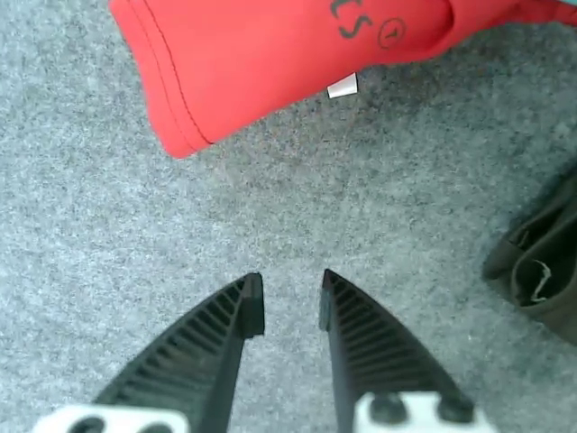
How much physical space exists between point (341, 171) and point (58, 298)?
0.588 ft

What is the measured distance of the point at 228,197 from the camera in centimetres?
22.0

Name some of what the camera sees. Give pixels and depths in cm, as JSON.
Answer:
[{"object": "red shirt", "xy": [270, 63], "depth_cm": 15.0}]

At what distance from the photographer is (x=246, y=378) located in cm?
25.3

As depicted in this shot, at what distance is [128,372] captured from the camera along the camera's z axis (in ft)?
0.287

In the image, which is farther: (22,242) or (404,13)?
(22,242)

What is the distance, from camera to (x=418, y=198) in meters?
0.218

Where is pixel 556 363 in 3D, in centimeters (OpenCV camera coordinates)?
(16.3, 8.8, 24.6)

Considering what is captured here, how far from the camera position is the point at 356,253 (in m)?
0.228

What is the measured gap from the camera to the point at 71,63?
0.201 meters

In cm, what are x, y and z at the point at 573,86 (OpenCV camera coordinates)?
(14.2, -6.5, 20.1)

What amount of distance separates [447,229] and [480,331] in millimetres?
68

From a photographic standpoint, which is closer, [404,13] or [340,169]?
[404,13]

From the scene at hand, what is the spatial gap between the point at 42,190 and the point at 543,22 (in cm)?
26.1

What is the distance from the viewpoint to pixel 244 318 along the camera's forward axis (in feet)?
0.393

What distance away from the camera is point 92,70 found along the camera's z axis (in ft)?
0.664

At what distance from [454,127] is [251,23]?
4.56 inches

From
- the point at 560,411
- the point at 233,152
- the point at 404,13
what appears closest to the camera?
the point at 404,13
